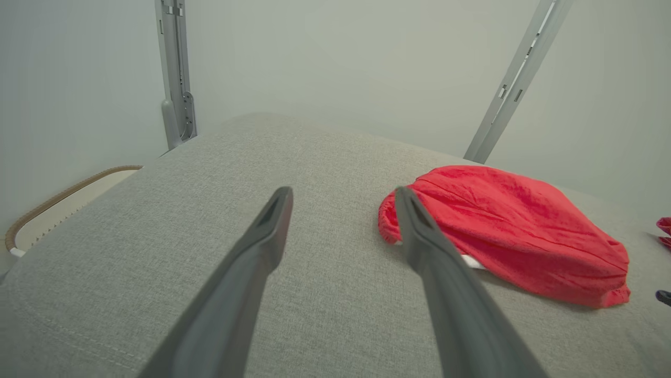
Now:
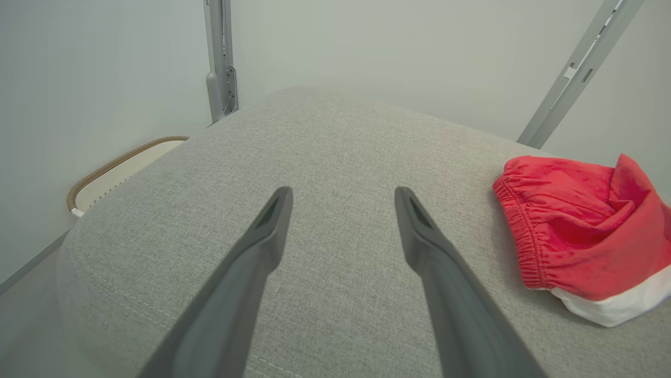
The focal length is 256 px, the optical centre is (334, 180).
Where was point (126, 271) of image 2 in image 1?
[71, 309]
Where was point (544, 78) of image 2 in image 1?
[480, 99]
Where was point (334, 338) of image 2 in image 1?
[286, 356]
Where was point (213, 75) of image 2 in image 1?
[168, 102]
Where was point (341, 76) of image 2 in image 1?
[299, 101]
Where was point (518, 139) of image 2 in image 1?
[464, 156]
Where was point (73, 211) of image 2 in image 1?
[12, 251]
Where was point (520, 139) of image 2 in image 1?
[466, 156]
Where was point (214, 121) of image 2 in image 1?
[170, 147]
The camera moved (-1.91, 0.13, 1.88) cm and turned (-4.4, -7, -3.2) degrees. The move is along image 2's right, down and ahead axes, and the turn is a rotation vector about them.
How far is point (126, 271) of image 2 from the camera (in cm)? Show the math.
Match in image 1: (71, 309)
Lens distortion: too large to triangulate
Depth by eye ≈ 19.4 cm
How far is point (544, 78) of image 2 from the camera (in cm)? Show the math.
Match in image 1: (480, 99)
Lens distortion: small
Without the rotation = (480, 99) rotated by (4.4, 7, 3.2) degrees = (535, 79)
Parallax in x = 535 − 544 = -9 px, too small to triangulate
Depth by eye ≈ 64.9 cm
